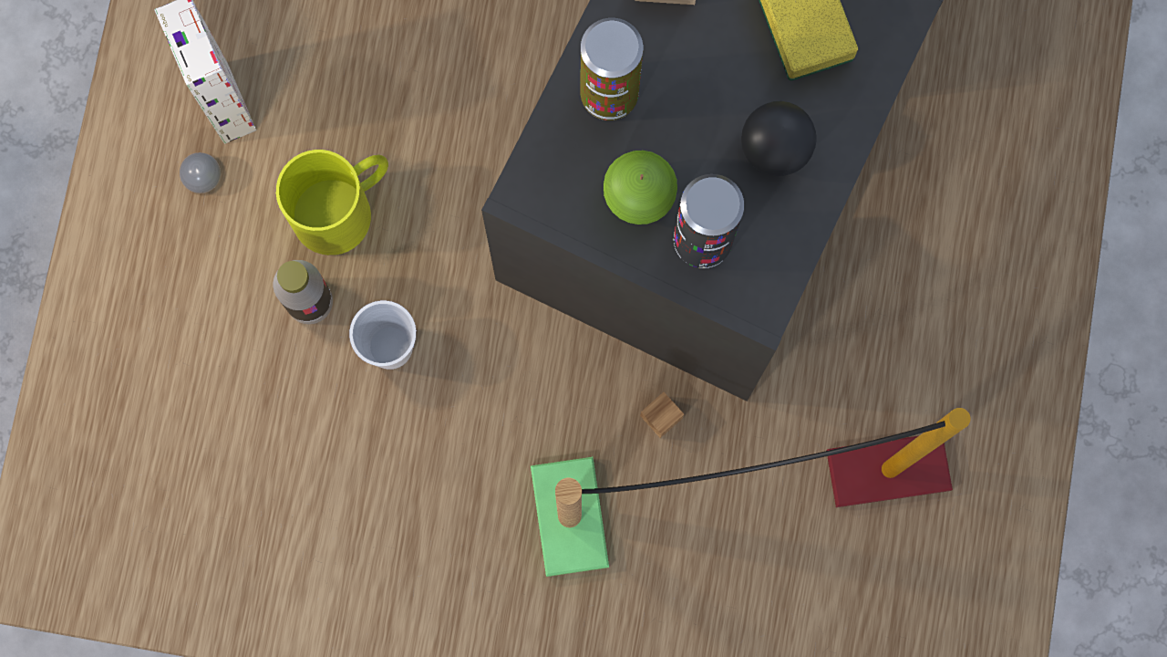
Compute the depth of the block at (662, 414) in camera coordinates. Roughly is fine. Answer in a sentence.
The range from the camera to the block at (662, 414) is 7 feet.
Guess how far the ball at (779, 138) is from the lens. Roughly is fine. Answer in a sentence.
The z-distance from the camera to the ball at (779, 138) is 6 feet.
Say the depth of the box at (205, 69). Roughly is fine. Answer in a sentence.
From the lens, the box at (205, 69) is about 6 feet away.
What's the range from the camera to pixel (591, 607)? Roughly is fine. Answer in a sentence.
Pixel (591, 607) appears at a camera distance of 7 feet.
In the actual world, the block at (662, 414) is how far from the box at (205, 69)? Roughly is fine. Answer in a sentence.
The straight-line distance between the block at (662, 414) and the box at (205, 69) is 2 feet.
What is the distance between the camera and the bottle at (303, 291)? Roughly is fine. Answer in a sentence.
From where the picture was taken, the bottle at (303, 291) is about 6 feet away.
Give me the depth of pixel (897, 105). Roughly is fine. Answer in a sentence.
In camera coordinates, pixel (897, 105) has a depth of 7 feet.
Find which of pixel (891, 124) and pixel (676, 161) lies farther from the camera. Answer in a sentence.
Of pixel (891, 124) and pixel (676, 161), the camera is farther from pixel (891, 124).
